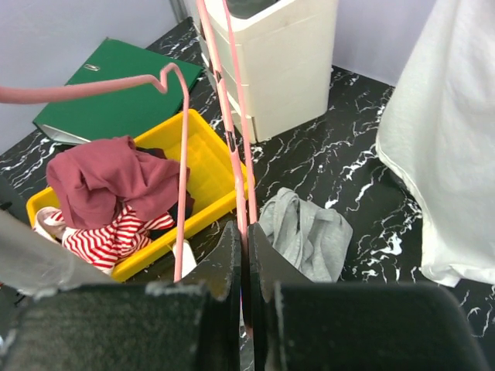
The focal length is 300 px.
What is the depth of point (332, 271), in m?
0.442
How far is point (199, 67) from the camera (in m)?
0.799
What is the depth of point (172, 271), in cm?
52.2
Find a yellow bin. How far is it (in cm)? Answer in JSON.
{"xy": [210, 185], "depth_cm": 60.3}
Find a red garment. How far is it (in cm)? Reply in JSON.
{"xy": [100, 174], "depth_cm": 41.7}
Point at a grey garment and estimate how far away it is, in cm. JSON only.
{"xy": [310, 235], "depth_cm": 45.1}
